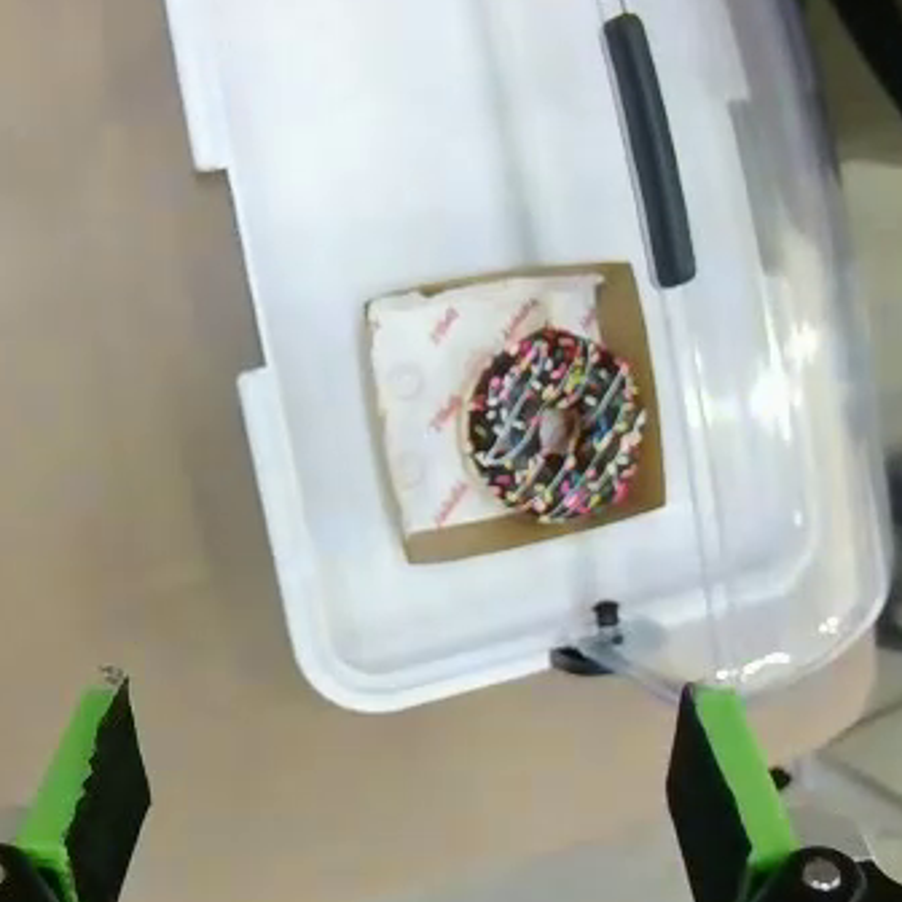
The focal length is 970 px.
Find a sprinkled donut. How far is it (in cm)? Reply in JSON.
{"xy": [554, 406], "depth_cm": 47.4}
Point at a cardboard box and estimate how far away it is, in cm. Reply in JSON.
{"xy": [618, 299], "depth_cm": 48.0}
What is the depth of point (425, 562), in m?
0.489
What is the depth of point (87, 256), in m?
0.462
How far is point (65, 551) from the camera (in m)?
0.472
